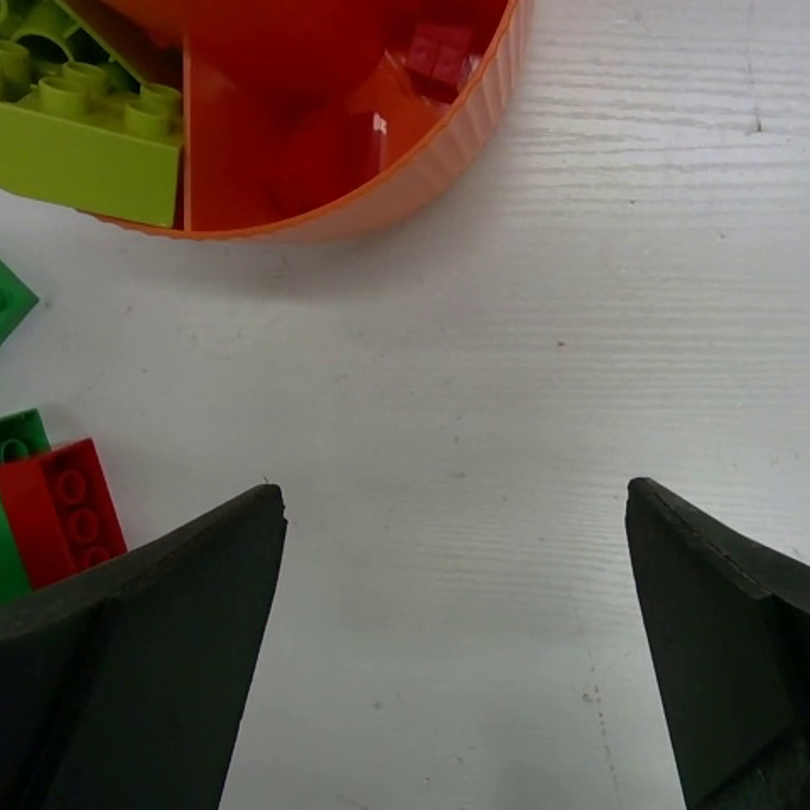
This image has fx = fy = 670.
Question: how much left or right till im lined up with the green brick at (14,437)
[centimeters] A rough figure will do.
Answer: left 17 cm

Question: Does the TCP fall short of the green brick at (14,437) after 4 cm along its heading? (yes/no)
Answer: yes

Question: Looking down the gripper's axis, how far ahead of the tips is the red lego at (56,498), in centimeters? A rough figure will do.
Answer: 5 cm

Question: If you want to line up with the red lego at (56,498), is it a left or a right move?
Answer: left

